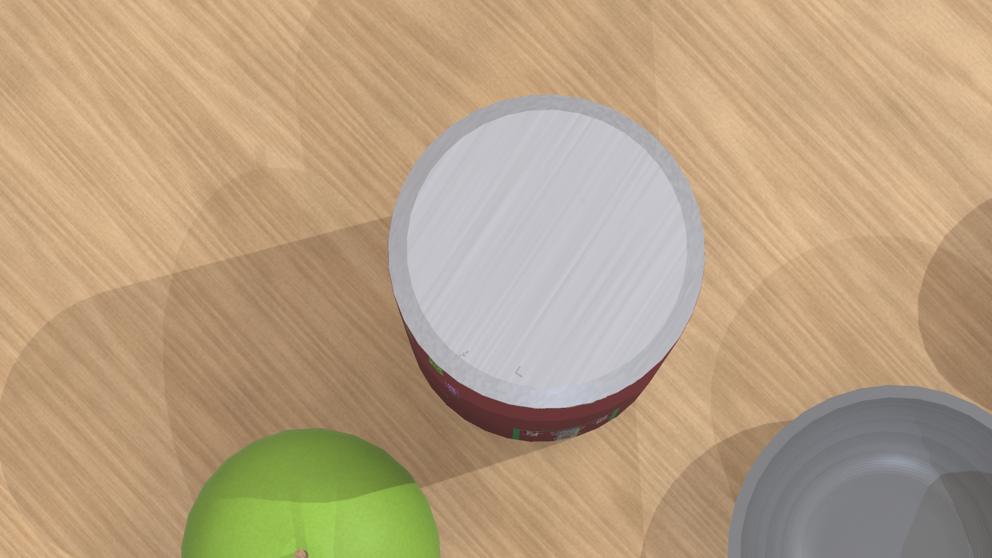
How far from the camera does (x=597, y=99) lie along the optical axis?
2.248 feet

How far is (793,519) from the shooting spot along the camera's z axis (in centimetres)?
66.6

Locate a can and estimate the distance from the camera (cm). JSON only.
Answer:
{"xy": [544, 264], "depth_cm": 55.7}

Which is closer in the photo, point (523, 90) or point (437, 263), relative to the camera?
point (437, 263)

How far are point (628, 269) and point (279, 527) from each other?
114 mm

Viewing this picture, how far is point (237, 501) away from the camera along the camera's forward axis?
0.622 m

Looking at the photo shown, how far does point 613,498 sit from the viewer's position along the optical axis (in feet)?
2.208

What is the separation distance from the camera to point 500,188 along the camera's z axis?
0.559 meters

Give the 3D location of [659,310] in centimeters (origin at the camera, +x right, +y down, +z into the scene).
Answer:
(3.4, 0.6, 55.6)

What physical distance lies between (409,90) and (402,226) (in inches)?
5.17

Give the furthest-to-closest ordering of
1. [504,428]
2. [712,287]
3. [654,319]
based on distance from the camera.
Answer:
[712,287] → [504,428] → [654,319]

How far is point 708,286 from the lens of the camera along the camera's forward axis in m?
0.679

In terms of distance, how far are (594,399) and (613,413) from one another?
86 millimetres

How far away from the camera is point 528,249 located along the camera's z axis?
1.829 feet

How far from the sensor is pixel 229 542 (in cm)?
61.9

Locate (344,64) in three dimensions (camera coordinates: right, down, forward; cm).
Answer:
(-3.9, -5.4, 68.6)

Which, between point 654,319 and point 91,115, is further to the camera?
point 91,115

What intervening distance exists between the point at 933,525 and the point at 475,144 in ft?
0.589
